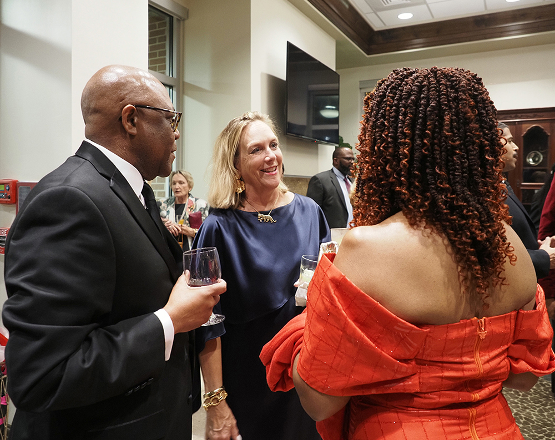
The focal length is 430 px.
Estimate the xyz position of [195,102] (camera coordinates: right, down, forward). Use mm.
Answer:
(-928, -1328, 4891)

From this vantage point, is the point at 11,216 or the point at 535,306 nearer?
the point at 535,306

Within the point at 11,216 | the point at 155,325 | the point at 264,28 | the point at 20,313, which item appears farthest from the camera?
the point at 264,28

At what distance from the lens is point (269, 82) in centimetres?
480

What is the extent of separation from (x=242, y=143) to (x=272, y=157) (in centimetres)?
15

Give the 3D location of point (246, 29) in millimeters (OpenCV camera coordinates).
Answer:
(-319, -1980, 4473)

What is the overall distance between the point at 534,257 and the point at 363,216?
1.90m

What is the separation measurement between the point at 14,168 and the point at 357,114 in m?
6.39

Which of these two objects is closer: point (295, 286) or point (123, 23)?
point (295, 286)

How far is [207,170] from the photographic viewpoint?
2184mm

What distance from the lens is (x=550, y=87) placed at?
21.6ft

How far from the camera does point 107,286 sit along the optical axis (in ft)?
3.15

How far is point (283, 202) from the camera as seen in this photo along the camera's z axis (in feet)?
6.18

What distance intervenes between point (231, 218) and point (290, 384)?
0.78 meters

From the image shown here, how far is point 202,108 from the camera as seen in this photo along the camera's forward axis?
4.83 metres

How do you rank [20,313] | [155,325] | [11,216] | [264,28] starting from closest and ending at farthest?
[20,313], [155,325], [11,216], [264,28]

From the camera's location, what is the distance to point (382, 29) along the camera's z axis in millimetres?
6777

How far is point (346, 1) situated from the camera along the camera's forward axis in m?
5.70

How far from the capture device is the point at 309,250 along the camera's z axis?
181 cm

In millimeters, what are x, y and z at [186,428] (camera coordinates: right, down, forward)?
(-261, 599, 1238)

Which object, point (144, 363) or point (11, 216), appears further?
point (11, 216)

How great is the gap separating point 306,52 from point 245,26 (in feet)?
4.28

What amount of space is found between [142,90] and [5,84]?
1907 millimetres
